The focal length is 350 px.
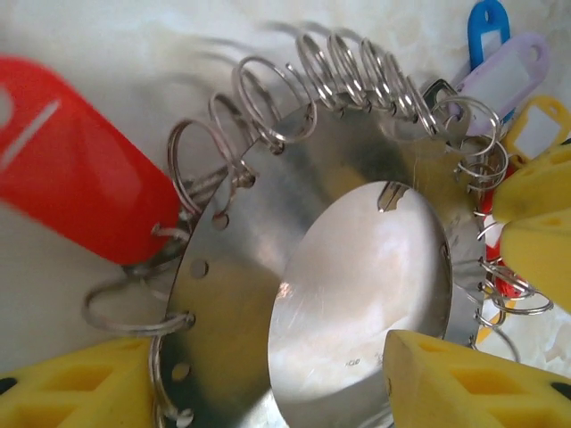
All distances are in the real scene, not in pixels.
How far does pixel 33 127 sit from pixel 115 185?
0.017 meters

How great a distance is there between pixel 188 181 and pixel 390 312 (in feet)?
0.310

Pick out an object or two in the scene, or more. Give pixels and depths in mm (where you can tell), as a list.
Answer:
- keyring (242, 295)
- red key (81, 170): 68 mm

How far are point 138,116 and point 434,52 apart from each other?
0.107 meters

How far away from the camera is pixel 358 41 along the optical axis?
0.109m

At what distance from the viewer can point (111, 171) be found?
2.78 inches

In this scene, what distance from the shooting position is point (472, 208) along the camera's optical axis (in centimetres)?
14.0

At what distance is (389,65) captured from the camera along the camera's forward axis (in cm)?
11.3

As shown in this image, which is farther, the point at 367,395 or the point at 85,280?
the point at 367,395

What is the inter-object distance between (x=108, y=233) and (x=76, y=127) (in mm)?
22

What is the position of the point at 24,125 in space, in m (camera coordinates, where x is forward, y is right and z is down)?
(0.063, -0.046, -0.017)

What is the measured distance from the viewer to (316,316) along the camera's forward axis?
0.388 feet

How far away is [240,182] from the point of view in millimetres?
83

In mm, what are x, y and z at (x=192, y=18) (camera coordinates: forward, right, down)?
(84, -21, -48)

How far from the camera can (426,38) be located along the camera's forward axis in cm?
12.4

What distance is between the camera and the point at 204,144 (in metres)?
0.090

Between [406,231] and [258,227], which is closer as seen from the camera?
[258,227]

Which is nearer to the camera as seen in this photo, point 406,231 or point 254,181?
point 254,181
